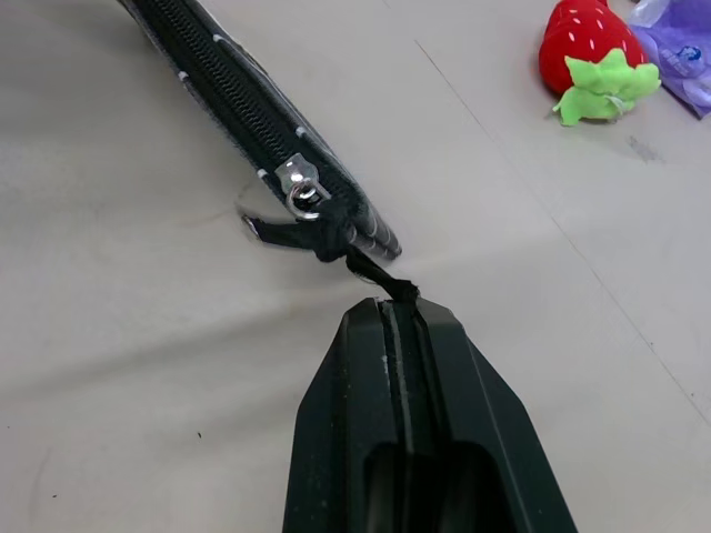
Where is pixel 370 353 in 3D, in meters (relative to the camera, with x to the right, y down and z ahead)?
(0.003, 0.014, 0.070)

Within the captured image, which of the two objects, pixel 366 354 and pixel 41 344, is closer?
pixel 366 354

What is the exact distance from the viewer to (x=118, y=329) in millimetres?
187

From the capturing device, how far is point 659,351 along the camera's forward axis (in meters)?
0.28

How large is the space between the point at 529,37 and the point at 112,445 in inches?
16.95

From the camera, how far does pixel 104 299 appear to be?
19.1 centimetres

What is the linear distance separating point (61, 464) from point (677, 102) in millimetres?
547

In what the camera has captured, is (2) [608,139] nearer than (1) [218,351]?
No

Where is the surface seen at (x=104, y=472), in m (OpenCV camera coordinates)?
(-0.092, 0.077, 0.162)

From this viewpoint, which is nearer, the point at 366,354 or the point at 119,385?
the point at 366,354

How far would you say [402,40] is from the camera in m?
0.33

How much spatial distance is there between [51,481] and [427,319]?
0.525 ft

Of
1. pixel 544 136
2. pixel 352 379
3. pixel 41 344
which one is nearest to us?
pixel 352 379

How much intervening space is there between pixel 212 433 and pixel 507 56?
1.182 ft

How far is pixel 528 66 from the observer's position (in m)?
0.37

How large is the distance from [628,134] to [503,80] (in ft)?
0.40

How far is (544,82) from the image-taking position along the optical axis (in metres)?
0.36

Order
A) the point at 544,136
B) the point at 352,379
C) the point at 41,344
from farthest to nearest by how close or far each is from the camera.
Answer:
the point at 544,136 > the point at 41,344 > the point at 352,379

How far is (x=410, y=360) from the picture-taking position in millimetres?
70

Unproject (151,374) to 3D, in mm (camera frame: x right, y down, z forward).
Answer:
(-83, 46, 183)

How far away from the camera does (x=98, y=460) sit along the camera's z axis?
16.3cm

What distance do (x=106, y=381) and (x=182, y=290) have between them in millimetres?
49

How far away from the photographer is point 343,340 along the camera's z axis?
0.07 metres
